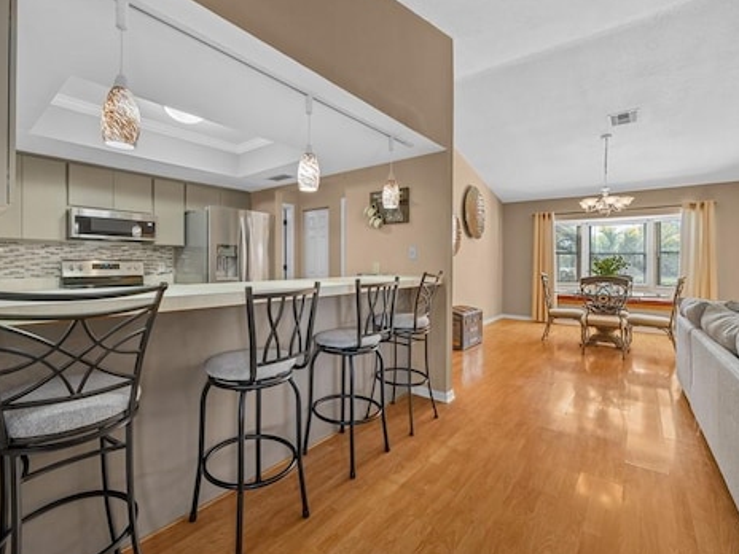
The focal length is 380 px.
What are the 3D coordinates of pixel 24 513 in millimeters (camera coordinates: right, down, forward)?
(-1162, 793, 1157)

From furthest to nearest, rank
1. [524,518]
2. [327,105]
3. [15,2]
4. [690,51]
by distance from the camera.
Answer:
1. [690,51]
2. [327,105]
3. [524,518]
4. [15,2]

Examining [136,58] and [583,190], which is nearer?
[136,58]

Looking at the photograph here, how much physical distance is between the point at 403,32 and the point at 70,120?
283 centimetres

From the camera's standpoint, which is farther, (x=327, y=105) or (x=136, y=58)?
(x=327, y=105)

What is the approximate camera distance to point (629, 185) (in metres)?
6.52

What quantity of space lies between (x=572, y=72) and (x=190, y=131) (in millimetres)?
3873

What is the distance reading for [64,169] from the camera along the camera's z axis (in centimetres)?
336

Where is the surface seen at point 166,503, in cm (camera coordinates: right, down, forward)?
(-89, 98, 155)

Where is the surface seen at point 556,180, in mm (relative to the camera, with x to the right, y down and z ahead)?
(2977, -1566, 6392)

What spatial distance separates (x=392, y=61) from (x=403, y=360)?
225 centimetres

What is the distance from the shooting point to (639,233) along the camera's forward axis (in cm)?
706

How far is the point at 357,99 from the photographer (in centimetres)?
221

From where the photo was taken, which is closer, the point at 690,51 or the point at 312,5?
the point at 312,5

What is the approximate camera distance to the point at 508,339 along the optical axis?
18.6 feet

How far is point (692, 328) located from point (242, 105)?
346 centimetres

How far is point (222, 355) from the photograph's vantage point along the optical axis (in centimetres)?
159

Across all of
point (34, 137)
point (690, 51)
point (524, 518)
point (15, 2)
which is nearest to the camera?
point (15, 2)

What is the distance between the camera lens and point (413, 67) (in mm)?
2736

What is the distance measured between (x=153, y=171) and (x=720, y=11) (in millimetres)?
5074

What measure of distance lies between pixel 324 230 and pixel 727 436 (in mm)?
3721

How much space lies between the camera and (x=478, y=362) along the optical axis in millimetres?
4424

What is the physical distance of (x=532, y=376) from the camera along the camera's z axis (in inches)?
152
